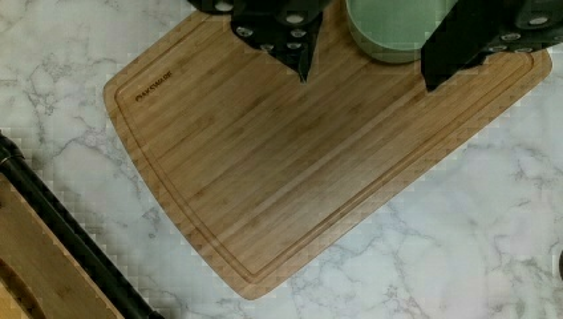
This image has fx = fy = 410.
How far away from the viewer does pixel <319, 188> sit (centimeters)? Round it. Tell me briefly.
About 43 centimeters from the camera.

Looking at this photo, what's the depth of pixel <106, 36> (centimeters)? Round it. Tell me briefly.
Roughly 48 centimeters.

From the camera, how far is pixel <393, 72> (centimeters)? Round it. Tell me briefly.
Maybe 44 centimeters.

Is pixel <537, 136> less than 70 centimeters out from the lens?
Yes.

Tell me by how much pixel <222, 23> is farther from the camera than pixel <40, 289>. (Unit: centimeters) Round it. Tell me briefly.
Roughly 10 centimeters.

